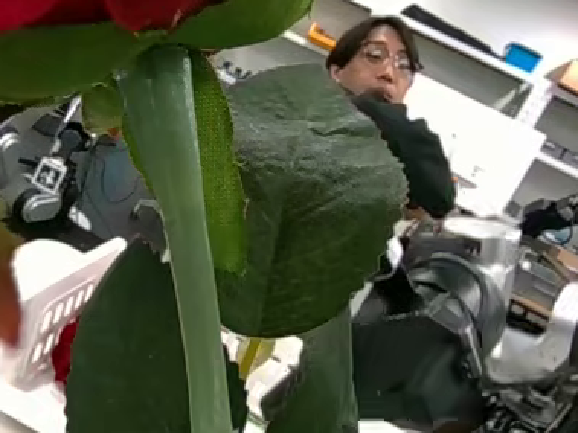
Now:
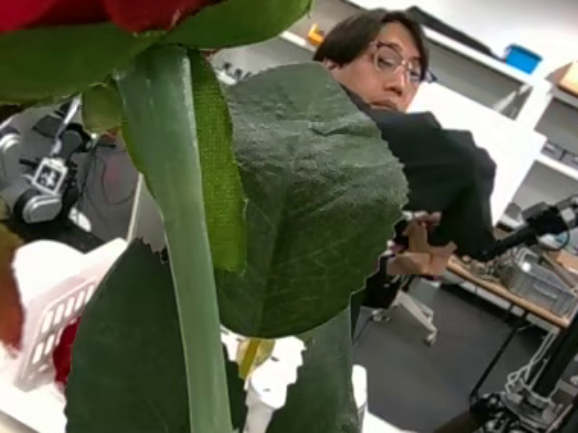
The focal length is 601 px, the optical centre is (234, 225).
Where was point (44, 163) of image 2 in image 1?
[44, 162]
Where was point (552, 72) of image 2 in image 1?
[552, 70]
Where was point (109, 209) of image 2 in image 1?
[108, 208]
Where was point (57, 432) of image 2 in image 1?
[56, 431]
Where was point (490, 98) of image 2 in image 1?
[490, 96]
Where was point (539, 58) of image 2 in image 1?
[539, 57]
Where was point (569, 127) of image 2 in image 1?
[569, 125]
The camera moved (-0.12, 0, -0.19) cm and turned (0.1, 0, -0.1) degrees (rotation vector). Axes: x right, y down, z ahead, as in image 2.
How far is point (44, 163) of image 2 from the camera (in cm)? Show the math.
Match in image 1: (44, 162)
Lens distortion: small
With the camera's turn undone = (44, 162) rotated by (-0.1, 0, 0.1) degrees = (44, 163)
Shift in x = 44 − 44 = 0 px, too small to triangulate
Depth ≈ 187.4 cm
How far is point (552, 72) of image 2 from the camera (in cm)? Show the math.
Match in image 1: (552, 70)
Lens distortion: small
With the camera's turn undone = (552, 70) rotated by (-0.1, 0, 0.1) degrees = (552, 72)
Shift in x = 552 − 552 = 0 px, too small to triangulate
Depth ≈ 458.2 cm
